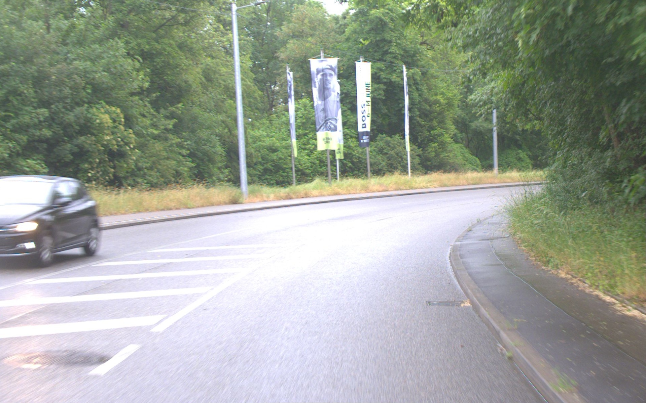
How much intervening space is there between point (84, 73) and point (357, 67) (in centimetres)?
3749

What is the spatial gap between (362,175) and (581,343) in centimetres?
6490

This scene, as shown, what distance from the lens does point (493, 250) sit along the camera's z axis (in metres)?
21.3

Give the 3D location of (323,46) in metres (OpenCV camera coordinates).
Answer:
(0.18, -9.91, 76.14)

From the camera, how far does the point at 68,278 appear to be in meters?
16.3

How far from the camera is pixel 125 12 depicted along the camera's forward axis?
50943 mm

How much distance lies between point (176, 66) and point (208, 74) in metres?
4.99

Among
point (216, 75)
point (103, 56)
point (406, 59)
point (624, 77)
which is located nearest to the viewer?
point (624, 77)

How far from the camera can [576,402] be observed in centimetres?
730

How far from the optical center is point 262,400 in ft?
25.7

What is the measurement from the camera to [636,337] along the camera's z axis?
391 inches

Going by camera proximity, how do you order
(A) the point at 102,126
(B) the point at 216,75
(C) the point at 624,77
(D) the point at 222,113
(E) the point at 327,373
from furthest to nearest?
(B) the point at 216,75 > (D) the point at 222,113 > (A) the point at 102,126 > (C) the point at 624,77 > (E) the point at 327,373

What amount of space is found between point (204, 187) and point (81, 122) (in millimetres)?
7008

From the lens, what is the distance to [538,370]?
8596 mm

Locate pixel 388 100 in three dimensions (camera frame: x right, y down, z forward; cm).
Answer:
(457, -650, 7785)

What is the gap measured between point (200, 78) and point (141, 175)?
980 cm

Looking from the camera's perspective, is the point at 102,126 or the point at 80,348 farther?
the point at 102,126

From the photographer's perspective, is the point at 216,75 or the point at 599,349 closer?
the point at 599,349

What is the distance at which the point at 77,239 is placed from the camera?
1930 centimetres

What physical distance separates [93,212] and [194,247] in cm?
313

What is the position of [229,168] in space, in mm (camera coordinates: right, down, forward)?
(-4697, -1473, 59617)

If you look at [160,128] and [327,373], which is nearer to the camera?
[327,373]

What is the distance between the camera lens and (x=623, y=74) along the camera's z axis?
15.4 metres
